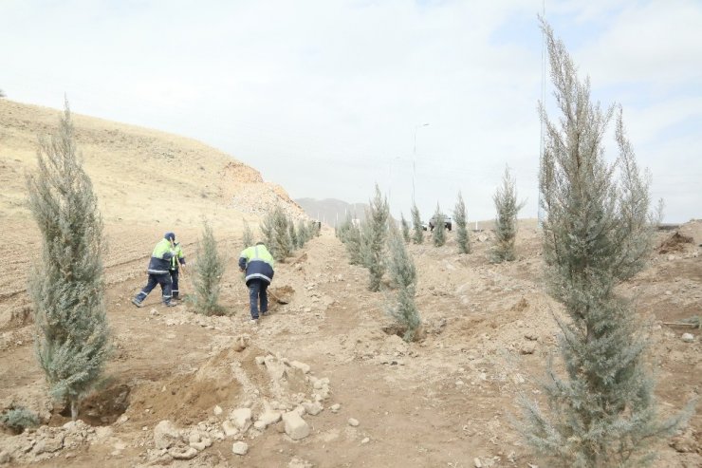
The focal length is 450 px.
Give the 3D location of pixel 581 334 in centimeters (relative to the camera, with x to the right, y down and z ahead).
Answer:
(190, 83, 367)

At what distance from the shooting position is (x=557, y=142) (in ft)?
12.2

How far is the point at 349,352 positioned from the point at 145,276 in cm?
905

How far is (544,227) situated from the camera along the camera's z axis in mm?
3783

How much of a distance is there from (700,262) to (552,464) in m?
8.97

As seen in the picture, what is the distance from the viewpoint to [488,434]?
4.50 metres

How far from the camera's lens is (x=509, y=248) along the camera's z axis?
15102 mm

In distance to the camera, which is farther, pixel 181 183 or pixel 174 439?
pixel 181 183

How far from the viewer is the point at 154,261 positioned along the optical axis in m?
10.3

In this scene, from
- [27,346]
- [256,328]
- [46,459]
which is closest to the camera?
[46,459]

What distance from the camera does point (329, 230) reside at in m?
52.8

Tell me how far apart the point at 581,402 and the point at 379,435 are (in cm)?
206

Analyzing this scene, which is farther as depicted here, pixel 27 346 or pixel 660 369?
pixel 27 346

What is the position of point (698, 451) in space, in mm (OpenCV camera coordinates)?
(3015, 1884, 3865)

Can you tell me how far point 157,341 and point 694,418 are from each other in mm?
7899

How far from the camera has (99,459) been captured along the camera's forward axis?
4133mm

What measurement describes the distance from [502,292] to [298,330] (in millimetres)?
4914

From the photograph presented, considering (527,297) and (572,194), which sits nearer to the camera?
(572,194)

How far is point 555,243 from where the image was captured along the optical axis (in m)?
3.72

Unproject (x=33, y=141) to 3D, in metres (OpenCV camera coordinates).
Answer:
(-26.18, -7.59, 36.78)

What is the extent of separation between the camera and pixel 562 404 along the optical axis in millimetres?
3814

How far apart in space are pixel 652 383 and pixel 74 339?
5.98 meters

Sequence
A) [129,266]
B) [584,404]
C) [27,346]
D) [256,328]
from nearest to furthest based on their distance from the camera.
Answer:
[584,404], [27,346], [256,328], [129,266]
